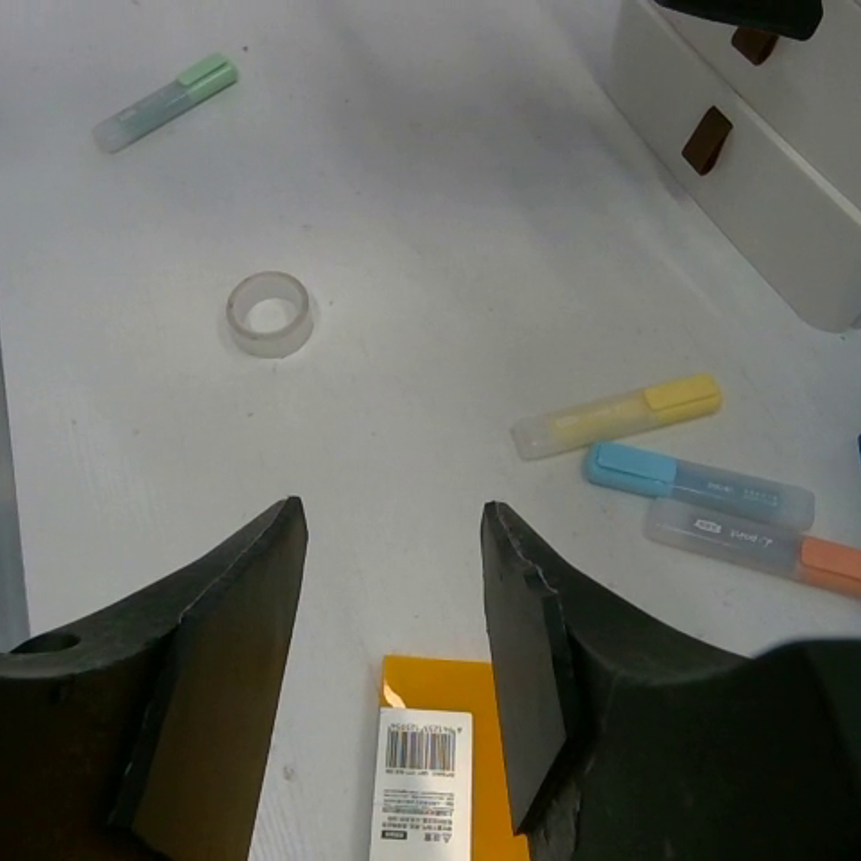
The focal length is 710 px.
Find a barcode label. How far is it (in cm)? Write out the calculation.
Pixel: (415, 748)
Opposite edges: (385, 747), (454, 750)
Size in pixels = √((454 - 385)² + (750 - 747)²) = 69 px
Real size ≈ 3.0 cm
Depth = focal length × real size / size in pixels = 710 × 3.0 / 69 = 30.9 cm
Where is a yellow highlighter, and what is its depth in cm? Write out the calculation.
Pixel: (686, 399)
Opposite edges: (516, 442), (719, 390)
Size in pixels = √((719 - 516)² + (442 - 390)²) = 210 px
Real size ≈ 11.6 cm
Depth = focal length × real size / size in pixels = 710 × 11.6 / 210 = 39.2 cm
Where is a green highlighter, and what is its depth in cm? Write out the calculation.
Pixel: (212, 72)
Opposite edges: (97, 143), (233, 63)
Size in pixels = √((233 - 97)² + (143 - 63)²) = 158 px
Real size ≈ 11.8 cm
Depth = focal length × real size / size in pixels = 710 × 11.8 / 158 = 53.0 cm
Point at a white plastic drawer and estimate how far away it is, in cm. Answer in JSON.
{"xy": [826, 259], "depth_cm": 39.5}
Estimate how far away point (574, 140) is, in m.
0.50
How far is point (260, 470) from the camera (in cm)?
38.7
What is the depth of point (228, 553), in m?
0.11
